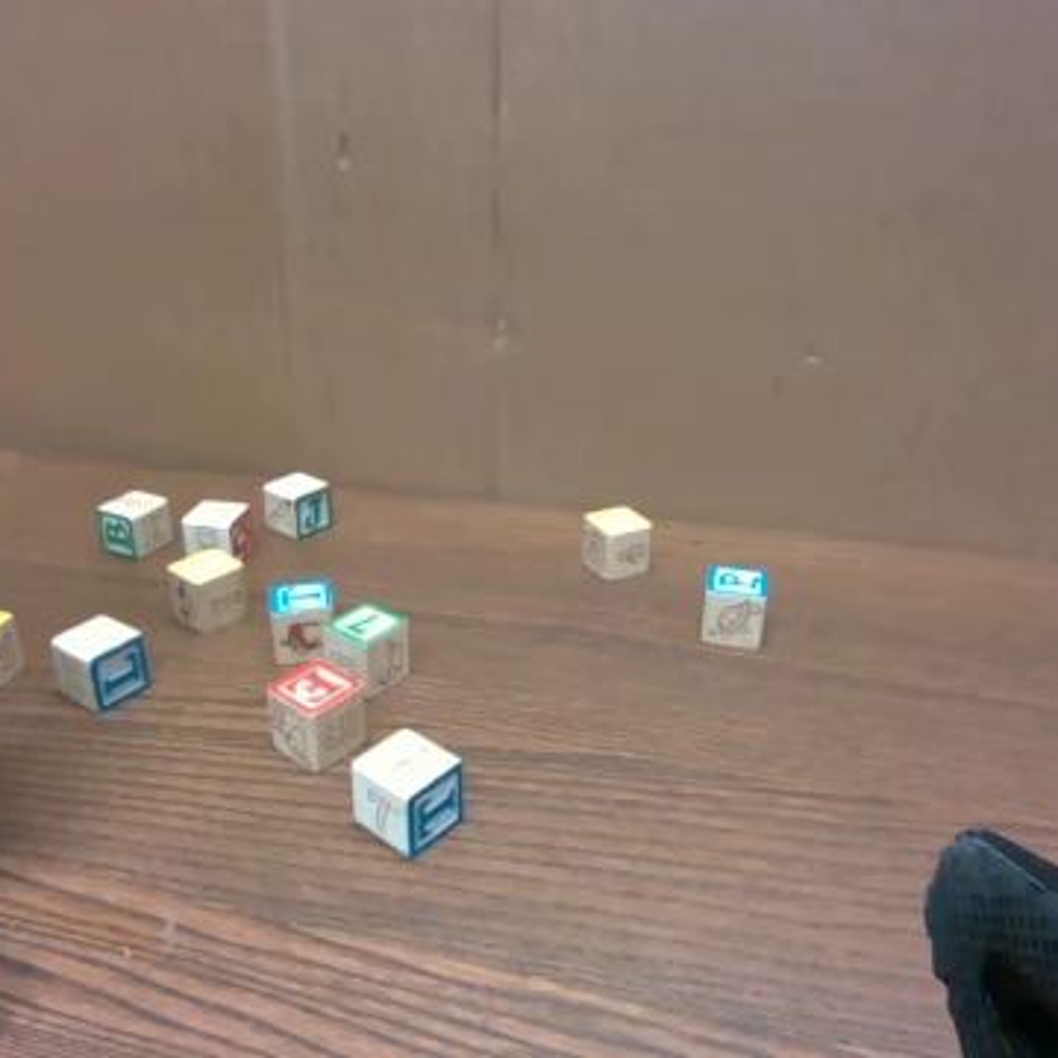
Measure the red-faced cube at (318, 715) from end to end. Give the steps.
Actual span ≈ 4.5 cm
Endpoints: (310, 662), (326, 767)
Span in the image = sqrt((326 - 310)^2 + (767 - 662)^2) = 106 px
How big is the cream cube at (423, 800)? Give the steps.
Actual span ≈ 4.5 cm
Endpoints: (362, 756), (457, 825)
Span in the image = sqrt((457 - 362)^2 + (825 - 756)^2) = 117 px
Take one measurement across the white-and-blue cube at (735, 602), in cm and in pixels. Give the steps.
Actual span ≈ 3.9 cm
Endpoints: (731, 644), (740, 568)
Span in the image = sqrt((740 - 731)^2 + (644 - 568)^2) = 77 px
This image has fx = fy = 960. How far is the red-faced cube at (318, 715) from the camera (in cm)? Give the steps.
Depth = focal length * actual span / span in the image = 960 * 4.5 / 106 = 40.8 cm
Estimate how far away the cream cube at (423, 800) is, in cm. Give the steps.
Depth = focal length * actual span / span in the image = 960 * 4.5 / 117 = 36.9 cm
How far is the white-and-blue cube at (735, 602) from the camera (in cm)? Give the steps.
Depth = focal length * actual span / span in the image = 960 * 3.9 / 77 = 48.6 cm
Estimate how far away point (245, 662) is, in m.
0.476
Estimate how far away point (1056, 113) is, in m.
0.481
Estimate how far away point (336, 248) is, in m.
0.620
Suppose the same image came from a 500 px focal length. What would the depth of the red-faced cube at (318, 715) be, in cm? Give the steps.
Depth = focal length * actual span / span in the image = 500 * 4.5 / 106 = 21.2 cm
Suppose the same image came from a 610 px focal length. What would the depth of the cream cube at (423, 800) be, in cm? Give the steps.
Depth = focal length * actual span / span in the image = 610 * 4.5 / 117 = 23.5 cm
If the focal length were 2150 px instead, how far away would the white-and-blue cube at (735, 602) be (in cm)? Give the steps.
Depth = focal length * actual span / span in the image = 2150 * 3.9 / 77 = 108.9 cm
